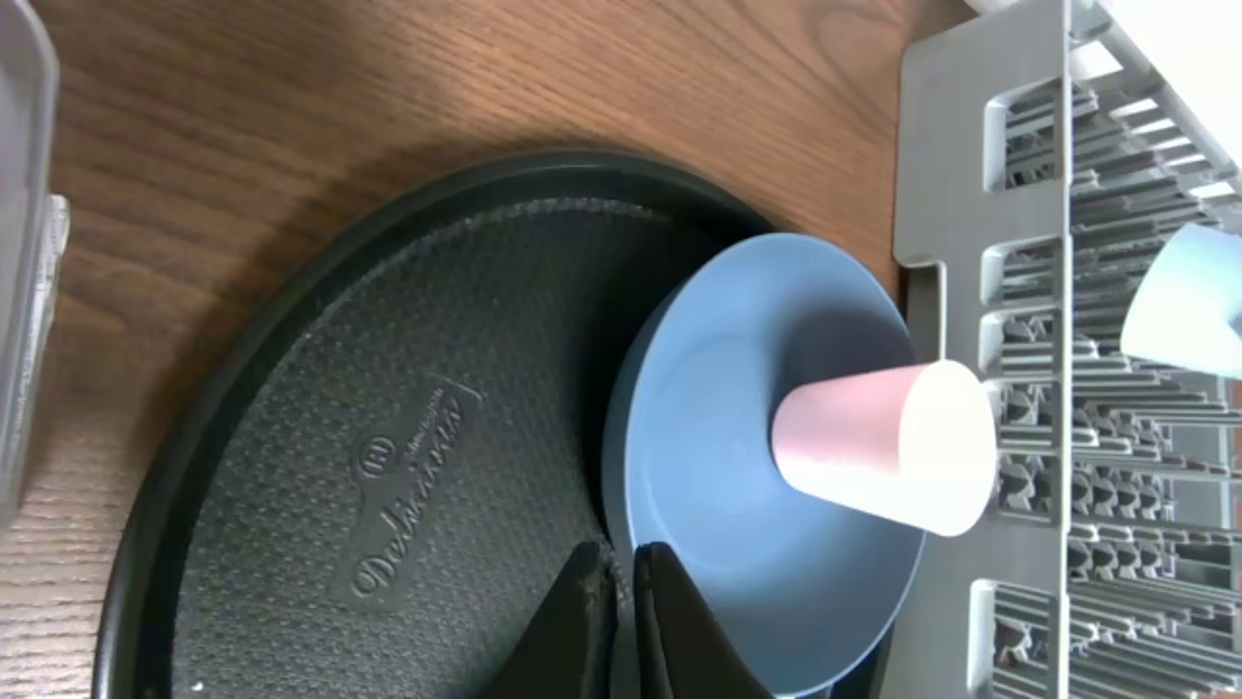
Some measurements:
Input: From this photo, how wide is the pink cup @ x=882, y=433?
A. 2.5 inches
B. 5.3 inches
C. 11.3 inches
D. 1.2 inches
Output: A.
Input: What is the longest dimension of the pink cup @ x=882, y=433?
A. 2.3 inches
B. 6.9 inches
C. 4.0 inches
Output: C.
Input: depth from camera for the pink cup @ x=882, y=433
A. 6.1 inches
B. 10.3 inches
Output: B.
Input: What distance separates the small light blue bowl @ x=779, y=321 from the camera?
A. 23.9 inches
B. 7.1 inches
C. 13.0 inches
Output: C.
